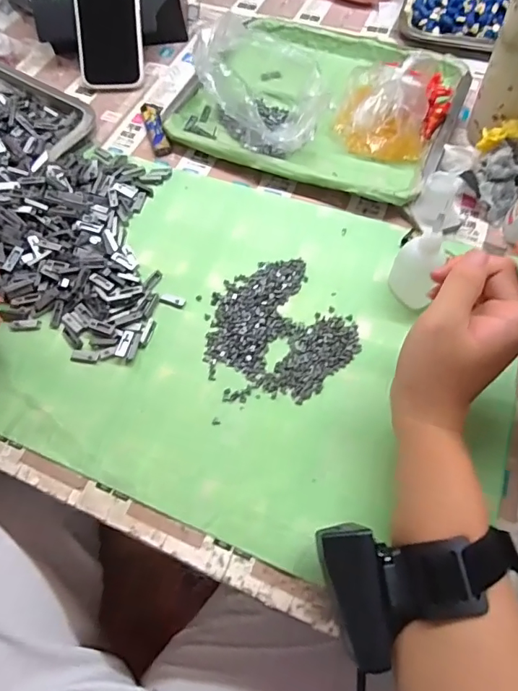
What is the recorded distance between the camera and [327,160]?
1.555ft

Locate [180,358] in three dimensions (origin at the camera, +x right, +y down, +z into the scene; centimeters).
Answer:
(-6.6, 0.9, 39.1)

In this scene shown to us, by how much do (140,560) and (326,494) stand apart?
36.1 centimetres

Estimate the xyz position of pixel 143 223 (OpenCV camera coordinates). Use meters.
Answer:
(-0.118, -0.126, 0.463)

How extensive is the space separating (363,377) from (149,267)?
0.723 feet

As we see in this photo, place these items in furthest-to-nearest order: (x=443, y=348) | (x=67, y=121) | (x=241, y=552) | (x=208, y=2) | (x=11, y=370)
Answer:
(x=208, y=2) → (x=67, y=121) → (x=11, y=370) → (x=241, y=552) → (x=443, y=348)

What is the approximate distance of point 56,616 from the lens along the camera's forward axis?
0.435 meters

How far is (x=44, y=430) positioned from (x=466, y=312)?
1.066 feet

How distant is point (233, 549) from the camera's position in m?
0.329

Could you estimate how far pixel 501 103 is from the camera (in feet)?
1.358

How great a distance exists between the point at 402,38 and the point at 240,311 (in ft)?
1.528

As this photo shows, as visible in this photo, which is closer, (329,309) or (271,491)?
(271,491)

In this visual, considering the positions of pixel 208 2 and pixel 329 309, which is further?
pixel 208 2

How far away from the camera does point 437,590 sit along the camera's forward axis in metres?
0.256

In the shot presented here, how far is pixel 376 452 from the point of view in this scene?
13.63 inches

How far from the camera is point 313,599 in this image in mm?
314

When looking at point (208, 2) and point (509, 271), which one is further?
point (208, 2)

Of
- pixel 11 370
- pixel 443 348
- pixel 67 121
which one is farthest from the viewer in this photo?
pixel 67 121

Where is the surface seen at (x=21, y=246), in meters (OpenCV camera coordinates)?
(-0.225, -0.095, 0.435)

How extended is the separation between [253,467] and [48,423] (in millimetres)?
168

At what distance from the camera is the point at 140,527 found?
1.119 feet

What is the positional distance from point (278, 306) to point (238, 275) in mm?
51

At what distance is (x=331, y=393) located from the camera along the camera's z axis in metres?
0.369
